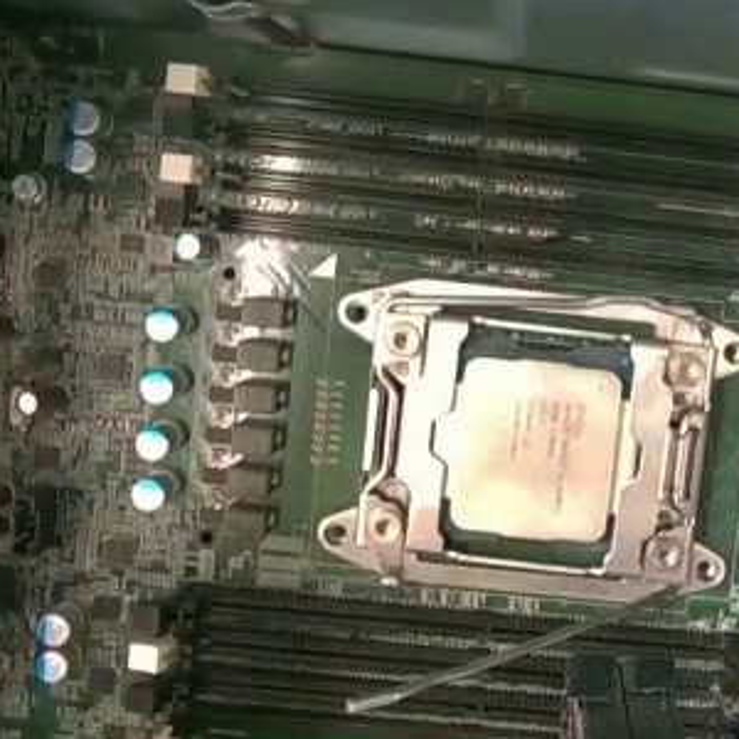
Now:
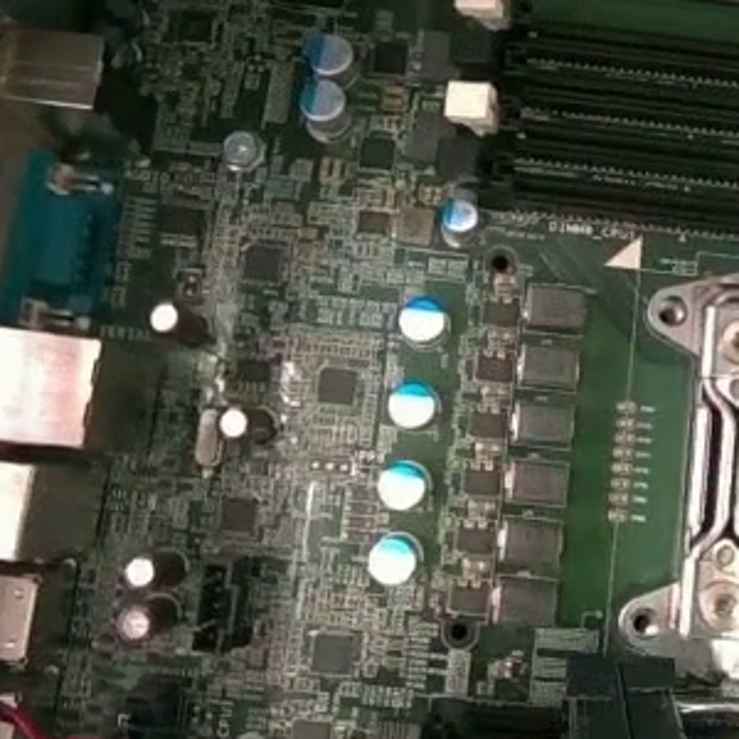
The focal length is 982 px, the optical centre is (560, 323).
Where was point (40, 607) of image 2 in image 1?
out of view
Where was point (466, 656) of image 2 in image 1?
[212, 554]
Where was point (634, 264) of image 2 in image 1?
[330, 274]
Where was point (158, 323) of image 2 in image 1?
out of view
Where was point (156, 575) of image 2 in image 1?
out of view
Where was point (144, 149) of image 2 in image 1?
out of view
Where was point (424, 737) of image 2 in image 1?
[179, 608]
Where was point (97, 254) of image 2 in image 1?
out of view
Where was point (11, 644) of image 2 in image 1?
out of view
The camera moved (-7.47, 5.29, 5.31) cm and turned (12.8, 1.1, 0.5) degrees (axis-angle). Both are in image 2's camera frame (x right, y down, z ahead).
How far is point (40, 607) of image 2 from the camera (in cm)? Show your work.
Same point in image 1: out of view, so can't triangulate
Estimated depth ≈ 15.4 cm
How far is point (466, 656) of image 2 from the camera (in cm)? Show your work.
Same point in image 1: (212, 554)
Lens distortion: small
Corrected for the turn = (212, 554) rotated by (-12.8, -1.1, -0.5) degrees = (163, 809)
Disparity in x = 163 − 466 = -303 px
Pixels from centre = 163 − 560 = -397 px
Depth = (focal length × move right − pixels from centre × move ahead) / disparity = (982 × (-7.47) − (-397) × 5.31) / (-303) = (-7335.54 − (-2108.07)) / (-303) = -5227.47 / (-303) = 17.3 cm
